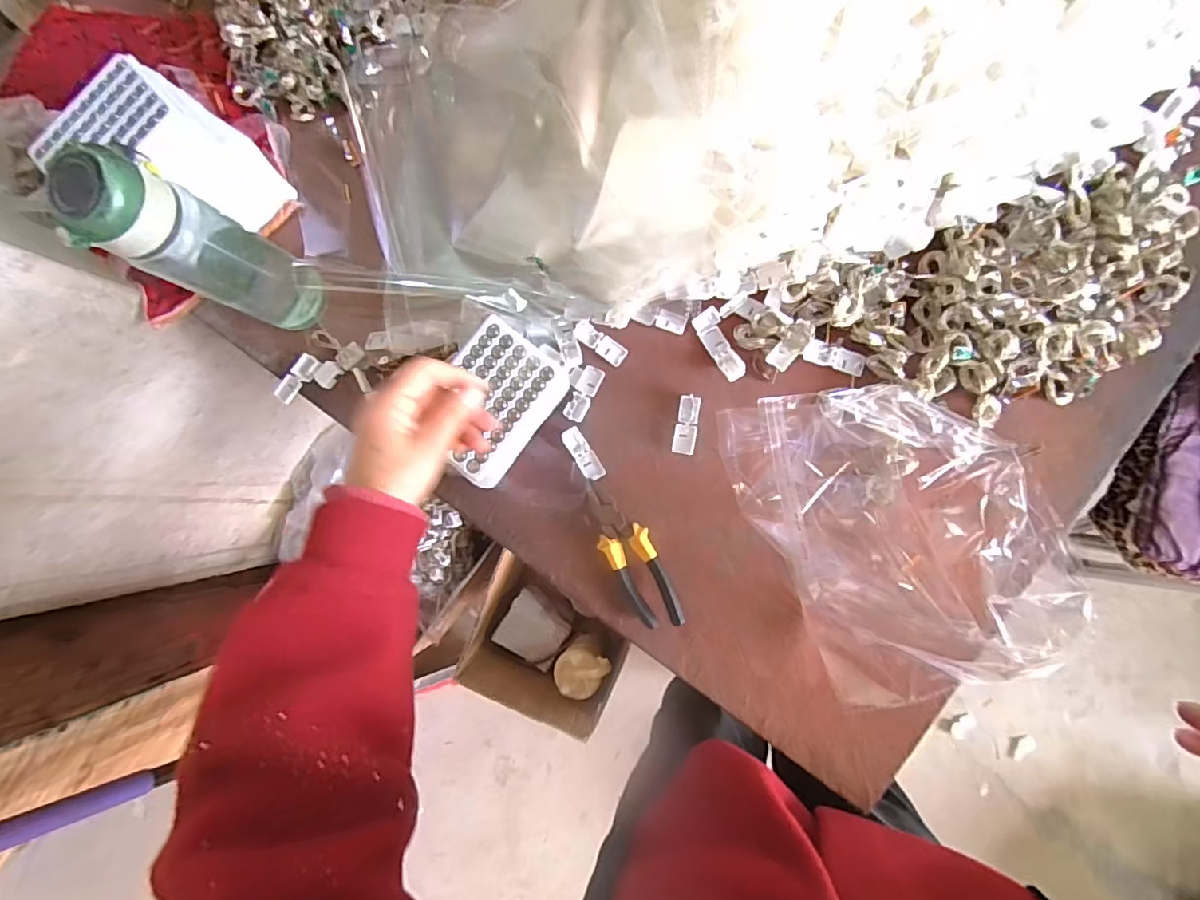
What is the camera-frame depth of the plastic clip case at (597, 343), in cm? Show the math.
Opposite edges: (575, 326), (624, 360)
Real size across the line of sight ≈ 5.9 cm
Apparent size = √((624 - 575)² + (360 - 326)²) = 60 px
Focal length ≈ 540 px
Depth = focal length × real size / apparent size = 540 × 5.9 / 60 = 53.1 cm
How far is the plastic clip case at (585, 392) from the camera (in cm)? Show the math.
Opposite edges: (593, 365), (566, 418)
Real size across the line of sight ≈ 5.8 cm
Apparent size = √((593 - 566)² + (418 - 365)²) = 59 px
Depth = focal length × real size / apparent size = 540 × 5.8 / 59 = 53.1 cm
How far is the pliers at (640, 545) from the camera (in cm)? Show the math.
Opposite edges: (586, 479), (677, 626)
Real size across the line of sight ≈ 16.2 cm
Apparent size = √((677 - 586)² + (626 - 479)²) = 173 px
Depth = focal length × real size / apparent size = 540 × 16.2 / 173 = 50.6 cm
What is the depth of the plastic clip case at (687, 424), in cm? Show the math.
Opposite edges: (692, 394), (681, 455)
Real size across the line of sight ≈ 5.9 cm
Apparent size = √((692 - 681)² + (455 - 394)²) = 62 px
Depth = focal length × real size / apparent size = 540 × 5.9 / 62 = 51.4 cm
